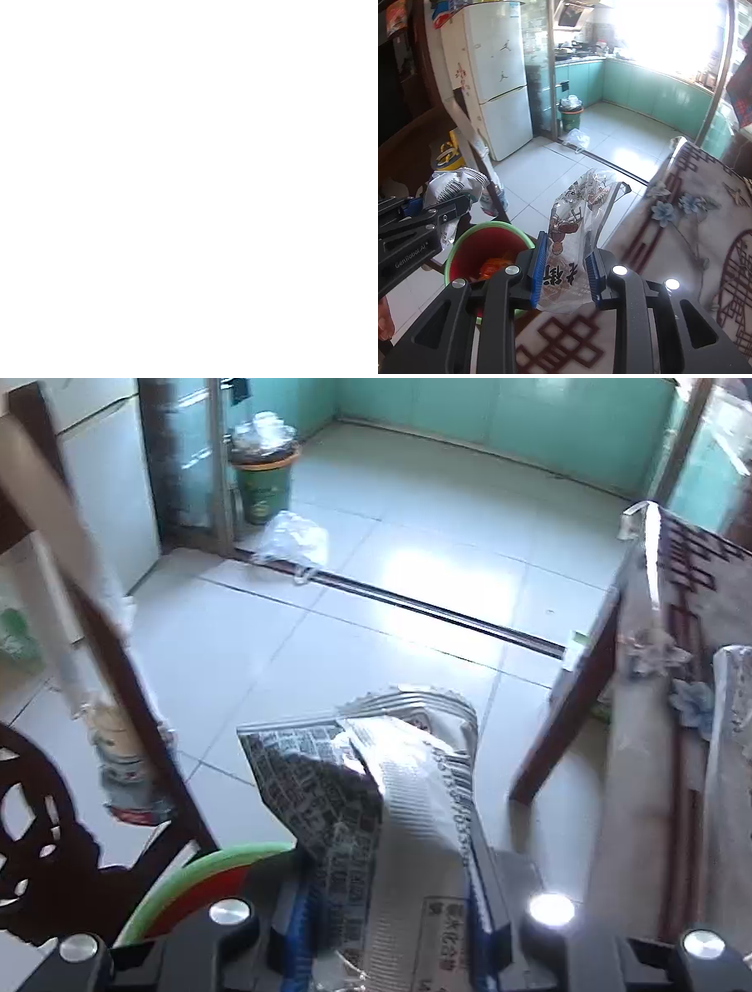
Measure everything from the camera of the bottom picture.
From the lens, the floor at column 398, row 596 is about 1.6 meters away.
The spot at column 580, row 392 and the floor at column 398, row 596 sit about 1.5 meters from each other.
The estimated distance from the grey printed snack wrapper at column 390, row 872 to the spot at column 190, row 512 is 1.8 meters.
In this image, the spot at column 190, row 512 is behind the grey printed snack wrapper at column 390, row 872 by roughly 1.6 meters.
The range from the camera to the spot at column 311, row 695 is 1.3 meters.
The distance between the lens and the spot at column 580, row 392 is 2.0 meters.
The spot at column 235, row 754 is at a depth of 1.2 meters.
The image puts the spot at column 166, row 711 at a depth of 1.2 meters.
